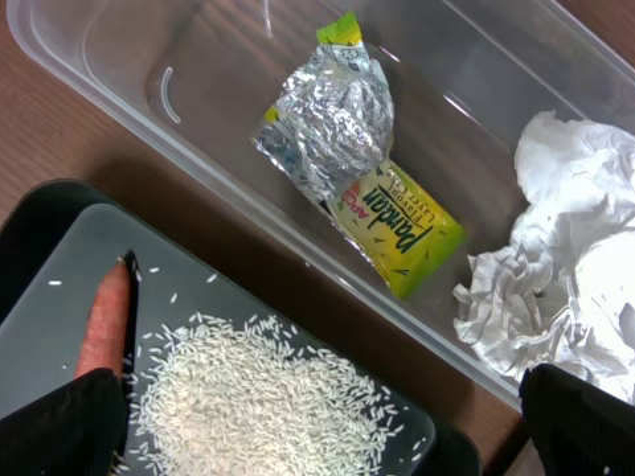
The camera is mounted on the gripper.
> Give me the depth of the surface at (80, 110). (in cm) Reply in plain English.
The depth is 23.8 centimeters.
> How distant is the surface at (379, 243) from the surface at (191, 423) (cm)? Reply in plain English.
14.9 centimeters
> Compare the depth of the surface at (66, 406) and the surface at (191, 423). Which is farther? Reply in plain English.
The surface at (191, 423) is further.
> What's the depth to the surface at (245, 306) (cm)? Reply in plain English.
Estimated at 24.7 centimeters.
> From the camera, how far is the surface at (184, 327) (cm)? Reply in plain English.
About 24.4 centimeters.
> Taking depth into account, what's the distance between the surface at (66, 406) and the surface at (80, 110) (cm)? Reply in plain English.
21.1 centimeters
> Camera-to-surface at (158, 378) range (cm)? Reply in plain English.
Roughly 24.3 centimeters.
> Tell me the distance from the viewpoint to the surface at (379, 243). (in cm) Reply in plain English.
25.0 centimeters from the camera.
